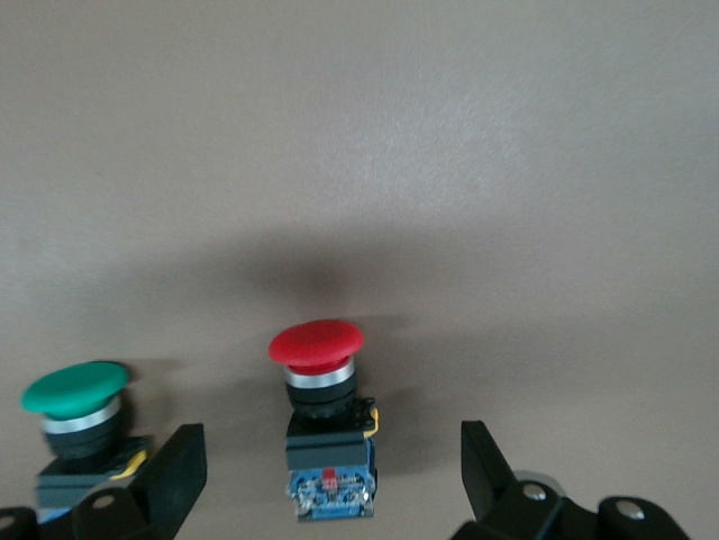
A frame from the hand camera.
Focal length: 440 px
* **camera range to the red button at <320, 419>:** 188 mm.
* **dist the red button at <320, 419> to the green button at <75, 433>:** 105 mm.
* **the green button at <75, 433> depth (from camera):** 184 mm.
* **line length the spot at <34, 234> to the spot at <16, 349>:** 57 mm.
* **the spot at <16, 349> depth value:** 206 mm.
